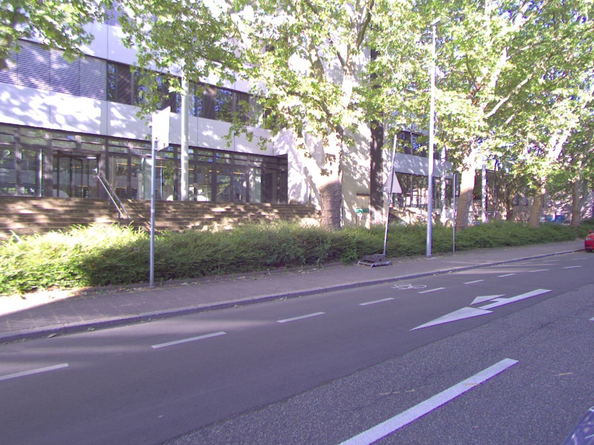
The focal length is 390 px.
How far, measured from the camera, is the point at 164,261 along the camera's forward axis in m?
8.61

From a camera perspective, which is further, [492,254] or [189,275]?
[492,254]

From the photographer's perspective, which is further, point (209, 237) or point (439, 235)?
point (439, 235)

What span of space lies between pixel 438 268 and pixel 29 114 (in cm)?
1824

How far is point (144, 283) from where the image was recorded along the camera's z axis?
26.8ft

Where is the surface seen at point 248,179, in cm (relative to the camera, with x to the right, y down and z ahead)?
(-352, -302, 2856)

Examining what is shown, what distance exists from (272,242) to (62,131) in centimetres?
1410

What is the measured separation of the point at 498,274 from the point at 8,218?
49.1 ft

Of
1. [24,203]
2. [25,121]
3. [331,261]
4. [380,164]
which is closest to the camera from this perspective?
[331,261]

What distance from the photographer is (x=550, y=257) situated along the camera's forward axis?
16.3 meters

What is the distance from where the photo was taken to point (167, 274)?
861 cm

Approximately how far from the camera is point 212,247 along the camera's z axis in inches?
376

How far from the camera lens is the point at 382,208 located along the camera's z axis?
26.3 m

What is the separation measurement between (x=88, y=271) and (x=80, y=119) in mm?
14129

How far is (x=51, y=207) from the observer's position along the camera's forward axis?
1401 centimetres

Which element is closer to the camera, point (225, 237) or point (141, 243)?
point (141, 243)

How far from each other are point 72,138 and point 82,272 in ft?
53.8

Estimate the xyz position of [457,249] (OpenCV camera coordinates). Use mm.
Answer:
(6661, 1095, 16628)

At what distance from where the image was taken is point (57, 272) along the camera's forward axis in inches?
285

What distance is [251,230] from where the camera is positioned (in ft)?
36.5

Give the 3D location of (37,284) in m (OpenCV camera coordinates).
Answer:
(-4.72, 1.08, 7.06)

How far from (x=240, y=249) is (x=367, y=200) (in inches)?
650

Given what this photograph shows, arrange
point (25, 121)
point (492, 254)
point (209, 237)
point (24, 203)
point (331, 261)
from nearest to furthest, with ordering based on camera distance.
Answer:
point (209, 237) < point (331, 261) < point (24, 203) < point (492, 254) < point (25, 121)
